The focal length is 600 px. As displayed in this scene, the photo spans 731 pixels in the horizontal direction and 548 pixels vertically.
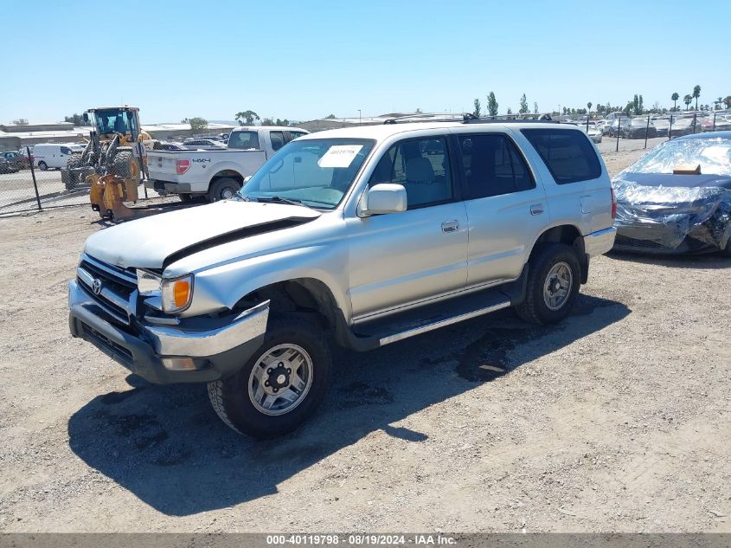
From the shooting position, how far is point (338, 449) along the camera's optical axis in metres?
3.91

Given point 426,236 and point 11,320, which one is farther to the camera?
point 11,320

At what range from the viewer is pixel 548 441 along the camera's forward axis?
392cm

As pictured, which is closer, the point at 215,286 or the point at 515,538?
the point at 515,538

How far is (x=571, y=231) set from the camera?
6184mm

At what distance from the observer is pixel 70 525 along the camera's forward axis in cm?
325

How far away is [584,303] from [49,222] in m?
12.3

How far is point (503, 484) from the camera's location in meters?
3.48

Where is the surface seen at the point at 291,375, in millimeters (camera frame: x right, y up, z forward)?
(-512, -697, 4109)

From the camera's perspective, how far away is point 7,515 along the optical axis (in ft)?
11.0

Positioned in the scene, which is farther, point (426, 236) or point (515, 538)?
point (426, 236)

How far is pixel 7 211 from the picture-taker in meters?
16.5

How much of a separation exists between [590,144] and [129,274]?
487 cm

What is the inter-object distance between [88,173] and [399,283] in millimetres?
19358

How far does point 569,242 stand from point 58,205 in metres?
15.6

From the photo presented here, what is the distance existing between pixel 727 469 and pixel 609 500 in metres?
0.84

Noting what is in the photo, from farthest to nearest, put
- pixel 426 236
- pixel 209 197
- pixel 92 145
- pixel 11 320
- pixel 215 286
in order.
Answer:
1. pixel 92 145
2. pixel 209 197
3. pixel 11 320
4. pixel 426 236
5. pixel 215 286

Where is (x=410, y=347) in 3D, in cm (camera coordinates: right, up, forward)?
(42, -69, 561)

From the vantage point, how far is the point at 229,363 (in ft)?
12.0

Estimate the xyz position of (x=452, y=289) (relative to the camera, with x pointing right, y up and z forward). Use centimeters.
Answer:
(74, -13, 508)

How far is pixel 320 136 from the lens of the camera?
17.3 ft

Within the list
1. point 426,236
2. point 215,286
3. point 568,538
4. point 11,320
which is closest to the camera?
point 568,538

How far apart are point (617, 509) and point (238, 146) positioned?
45.3 feet
